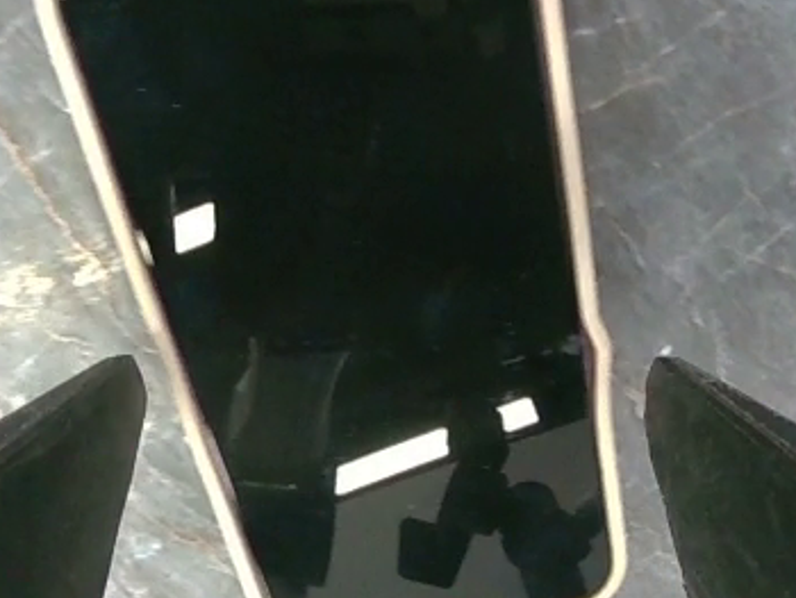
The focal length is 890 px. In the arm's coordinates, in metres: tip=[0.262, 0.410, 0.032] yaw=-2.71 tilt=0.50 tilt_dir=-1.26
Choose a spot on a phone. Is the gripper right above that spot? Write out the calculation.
Phone: at (308, 51)
Going straight down, the gripper lands at: (389, 360)
Error right in the picture ≈ -0.012 m
Error up in the picture ≈ 0.054 m
Picture right, in the arm's axes = (cos(yaw), sin(yaw)) = (cos(-2.71), sin(-2.71)) = (-0.908, -0.418)
Picture up, in the arm's axes = (-sin(yaw), cos(yaw)) = (0.418, -0.908)
Move = error right * picture right + error up * picture up = -0.012 * (-0.908, -0.418) + 0.054 * (0.418, -0.908) = (0.033, -0.044) m
New position = tip + move = (0.262, 0.410) + (0.033, -0.044) = (0.295, 0.366) m
Distance to move = sqrt(0.033^2 + (-0.044)^2) = 0.055 m
Lined up (within 0.02 m)? 0.055 >= 0.02, so no
